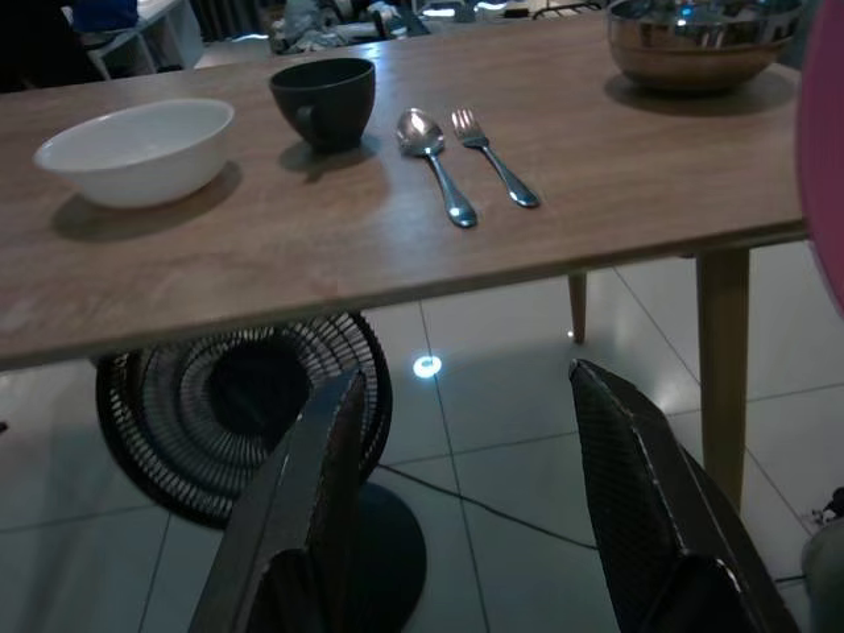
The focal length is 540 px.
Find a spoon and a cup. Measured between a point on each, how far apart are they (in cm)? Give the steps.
Spoon: pixel (417, 131), depth ≈ 48.4 cm
Cup: pixel (323, 98), depth ≈ 45.4 cm
Difference in the image plane ≈ 8.0 cm
Depth difference = 48.4 - 45.4 = 3.0 cm
Straight-line distance = sqrt(difference in the image plane^2 + depth difference^2) = sqrt(8.0^2 + 3.0^2) = 8.5 cm
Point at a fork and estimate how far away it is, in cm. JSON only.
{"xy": [467, 128], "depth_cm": 51.4}
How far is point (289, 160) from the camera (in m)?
0.50
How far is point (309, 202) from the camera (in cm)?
43.7
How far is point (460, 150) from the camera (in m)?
0.49
